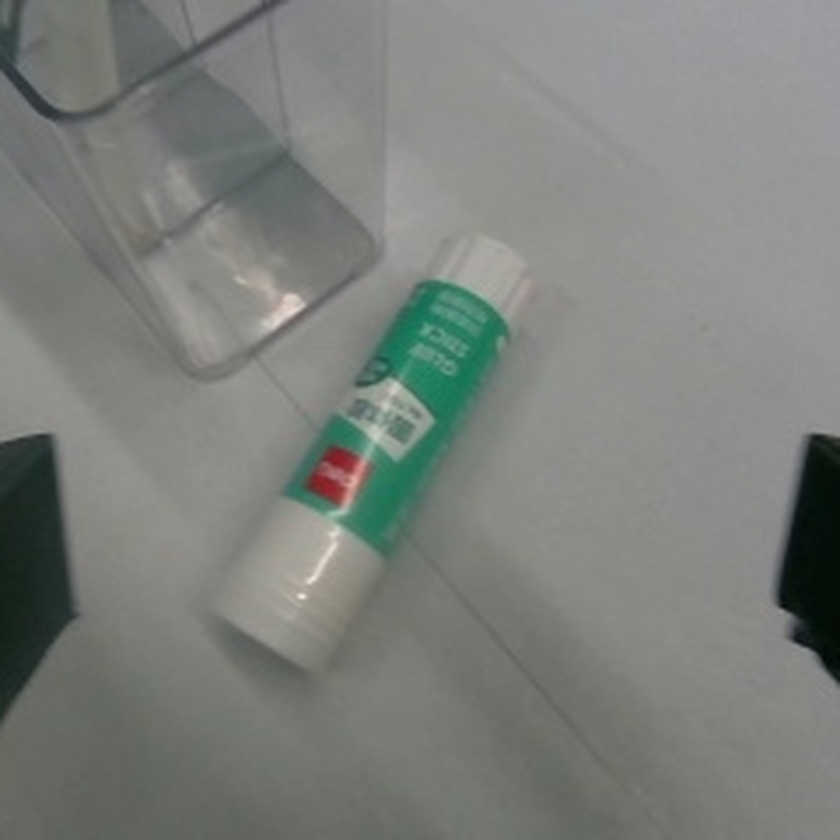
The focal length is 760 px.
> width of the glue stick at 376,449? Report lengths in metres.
0.022 metres
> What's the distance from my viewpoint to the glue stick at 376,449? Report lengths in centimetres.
14.7 centimetres
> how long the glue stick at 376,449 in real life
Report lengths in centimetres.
9.6 centimetres
